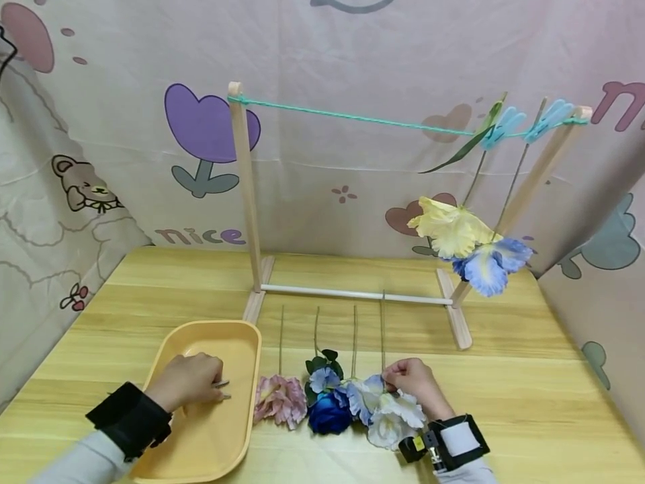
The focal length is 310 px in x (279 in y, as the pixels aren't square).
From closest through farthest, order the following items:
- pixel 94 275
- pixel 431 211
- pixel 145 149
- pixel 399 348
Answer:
1. pixel 431 211
2. pixel 145 149
3. pixel 399 348
4. pixel 94 275

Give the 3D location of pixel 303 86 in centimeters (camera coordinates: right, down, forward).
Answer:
(-2.7, -24.7, 44.4)

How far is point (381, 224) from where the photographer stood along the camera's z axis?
66.2 cm

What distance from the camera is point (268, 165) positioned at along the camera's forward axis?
21.84 inches

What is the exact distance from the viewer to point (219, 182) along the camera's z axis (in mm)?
580

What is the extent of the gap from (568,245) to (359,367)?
552 mm

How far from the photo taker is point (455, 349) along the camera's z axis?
22.92 inches

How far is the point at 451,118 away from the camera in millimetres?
483

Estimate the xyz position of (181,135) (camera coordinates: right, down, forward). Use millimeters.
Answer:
(-229, -191, 507)

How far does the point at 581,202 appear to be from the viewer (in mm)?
590

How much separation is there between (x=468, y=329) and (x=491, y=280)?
193 mm

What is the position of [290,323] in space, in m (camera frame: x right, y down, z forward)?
(-0.065, 0.183, 0.625)

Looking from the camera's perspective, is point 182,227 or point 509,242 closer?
point 509,242

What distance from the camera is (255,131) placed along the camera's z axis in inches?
19.73

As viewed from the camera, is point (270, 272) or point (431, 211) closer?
point (431, 211)

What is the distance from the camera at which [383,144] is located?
0.514 metres

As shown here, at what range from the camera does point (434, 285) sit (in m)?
0.702

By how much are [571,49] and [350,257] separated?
0.567m

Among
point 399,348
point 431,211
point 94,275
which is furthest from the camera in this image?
point 94,275

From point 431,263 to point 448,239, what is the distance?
289 mm

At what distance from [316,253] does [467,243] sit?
387mm

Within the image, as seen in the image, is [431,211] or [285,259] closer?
[431,211]

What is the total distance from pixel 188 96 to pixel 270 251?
16.03 inches
